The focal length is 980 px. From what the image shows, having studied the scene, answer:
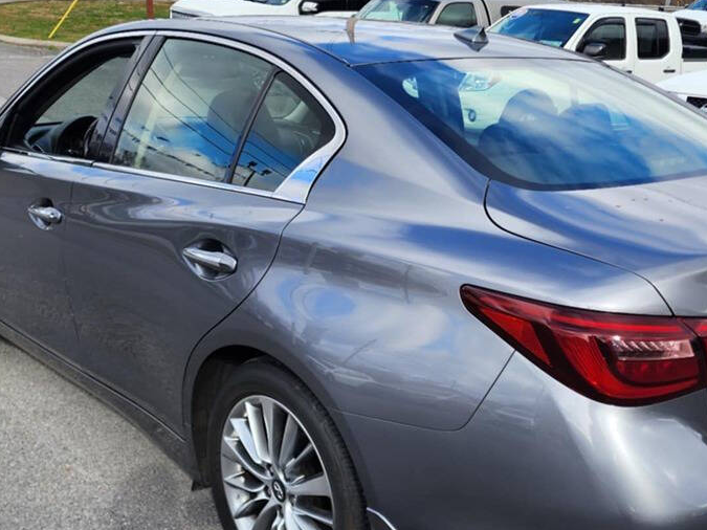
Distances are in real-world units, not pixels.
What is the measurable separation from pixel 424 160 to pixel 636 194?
1.82 ft

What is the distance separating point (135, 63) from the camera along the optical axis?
11.6 ft

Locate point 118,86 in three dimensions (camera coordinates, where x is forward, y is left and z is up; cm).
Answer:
(356, 81, 62)

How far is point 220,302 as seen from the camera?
9.09 ft

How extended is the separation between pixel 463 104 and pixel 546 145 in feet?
0.87

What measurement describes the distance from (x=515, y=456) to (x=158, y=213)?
1.50m

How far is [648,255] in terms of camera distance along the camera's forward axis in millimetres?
2109

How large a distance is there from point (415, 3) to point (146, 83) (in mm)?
13020

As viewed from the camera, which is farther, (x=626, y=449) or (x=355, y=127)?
(x=355, y=127)

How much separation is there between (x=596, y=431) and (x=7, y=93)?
45.6 ft

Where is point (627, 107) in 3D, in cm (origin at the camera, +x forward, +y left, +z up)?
(324, -91, 52)

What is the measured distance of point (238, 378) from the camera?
2764 mm

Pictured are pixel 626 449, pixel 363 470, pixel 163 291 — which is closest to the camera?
pixel 626 449

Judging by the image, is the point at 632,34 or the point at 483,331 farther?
the point at 632,34

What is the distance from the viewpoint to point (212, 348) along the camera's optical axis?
111 inches

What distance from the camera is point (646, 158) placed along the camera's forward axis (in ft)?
9.31

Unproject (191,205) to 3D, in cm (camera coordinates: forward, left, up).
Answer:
(297, 48, 17)

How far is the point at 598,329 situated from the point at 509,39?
197 cm

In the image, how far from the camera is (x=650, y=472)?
1.96 metres

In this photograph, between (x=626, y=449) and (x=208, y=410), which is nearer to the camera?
(x=626, y=449)

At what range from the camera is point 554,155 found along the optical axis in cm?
269

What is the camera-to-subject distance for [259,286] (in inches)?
104

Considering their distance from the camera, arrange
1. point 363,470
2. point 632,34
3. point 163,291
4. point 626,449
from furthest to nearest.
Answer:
point 632,34, point 163,291, point 363,470, point 626,449
